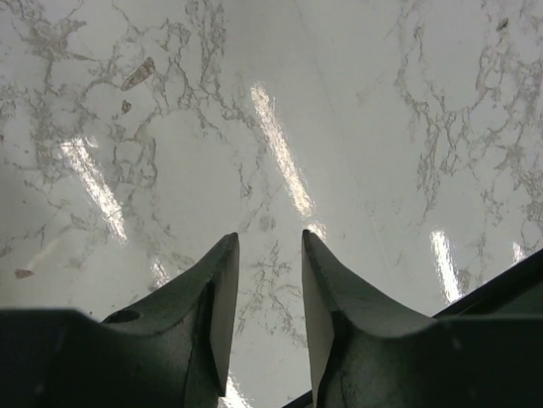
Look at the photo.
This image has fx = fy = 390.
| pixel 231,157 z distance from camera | 27cm |
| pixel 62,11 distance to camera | 22cm |
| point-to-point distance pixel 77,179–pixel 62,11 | 10cm |
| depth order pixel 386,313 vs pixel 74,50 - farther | Pixel 74,50 |
